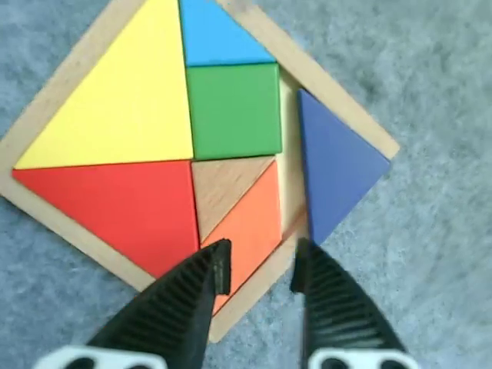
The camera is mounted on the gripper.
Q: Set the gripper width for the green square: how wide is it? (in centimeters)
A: 3.4 centimeters
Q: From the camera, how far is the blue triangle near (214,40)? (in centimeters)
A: 12.8 centimeters
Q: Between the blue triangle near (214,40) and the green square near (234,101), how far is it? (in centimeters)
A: 2.3 centimeters
